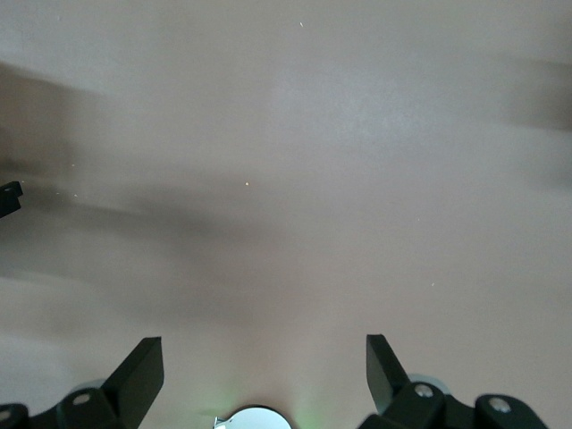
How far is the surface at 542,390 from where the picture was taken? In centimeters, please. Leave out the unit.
68.1
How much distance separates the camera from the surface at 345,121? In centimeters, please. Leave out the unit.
57.9
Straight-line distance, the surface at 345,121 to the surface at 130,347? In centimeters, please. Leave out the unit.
60.3
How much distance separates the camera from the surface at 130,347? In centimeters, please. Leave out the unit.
69.4
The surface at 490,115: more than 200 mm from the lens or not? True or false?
true
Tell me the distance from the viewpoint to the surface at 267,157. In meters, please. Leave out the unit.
0.597
